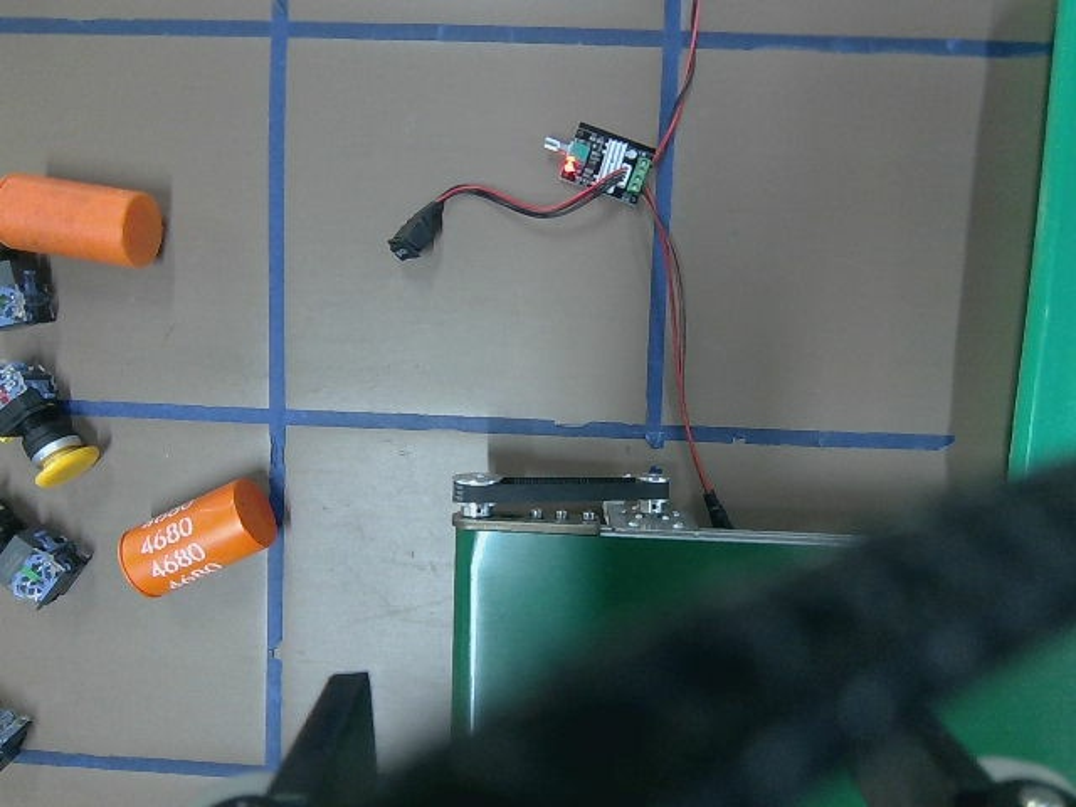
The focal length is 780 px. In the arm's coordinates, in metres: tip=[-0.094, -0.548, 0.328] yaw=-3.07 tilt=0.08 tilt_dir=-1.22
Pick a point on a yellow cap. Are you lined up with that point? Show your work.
Yellow cap: at (69, 463)
Where the gripper would land: (603, 686)
Gap right in the picture ≈ -0.312 m
Gap up in the picture ≈ 0.017 m
Picture right, in the arm's axes = (cos(yaw), sin(yaw)) = (cos(-3.07), sin(-3.07)) = (-0.997, -0.072)
Picture up, in the arm's axes = (-sin(yaw), cos(yaw)) = (0.072, -0.997)
Move = gap right × picture right + gap up × picture up = -0.312 × (-0.997, -0.072) + 0.017 × (0.072, -0.997) = (0.312, 0.006) m
New position = tip + move = (-0.094, -0.548) + (0.312, 0.006) = (0.218, -0.542) m
Length of the move = √(0.312² + 0.006²) = 0.312 m
Lined up (within 0.02 m)? 0.312 ≥ 0.02, so no
